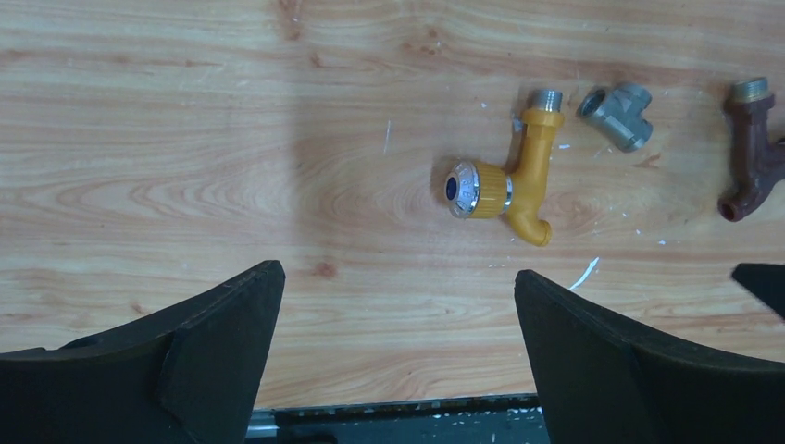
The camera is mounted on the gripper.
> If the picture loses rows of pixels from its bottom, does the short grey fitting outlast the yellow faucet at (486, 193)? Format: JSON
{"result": "yes"}
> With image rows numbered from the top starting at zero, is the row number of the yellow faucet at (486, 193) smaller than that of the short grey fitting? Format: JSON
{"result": "no"}
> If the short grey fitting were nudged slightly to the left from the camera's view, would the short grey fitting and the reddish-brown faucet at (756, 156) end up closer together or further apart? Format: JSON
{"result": "further apart"}
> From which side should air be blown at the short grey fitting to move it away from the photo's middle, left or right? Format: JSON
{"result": "left"}
